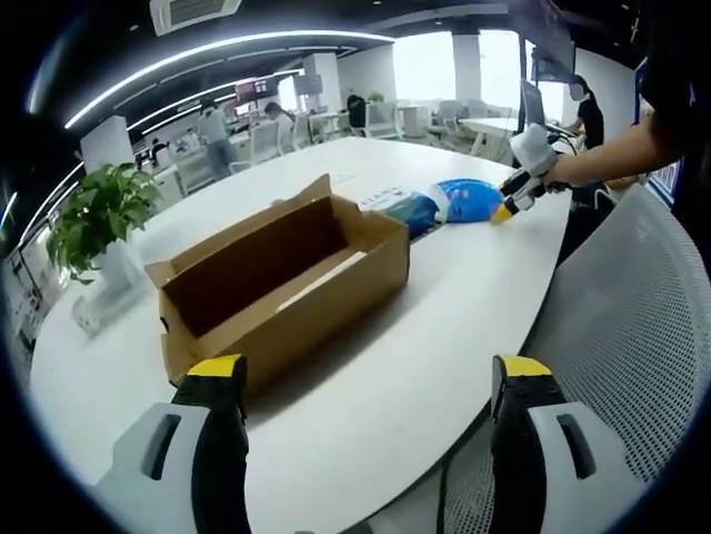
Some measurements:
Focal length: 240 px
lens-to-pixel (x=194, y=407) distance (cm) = 5.7
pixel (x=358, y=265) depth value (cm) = 22.7
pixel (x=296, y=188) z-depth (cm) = 63.9
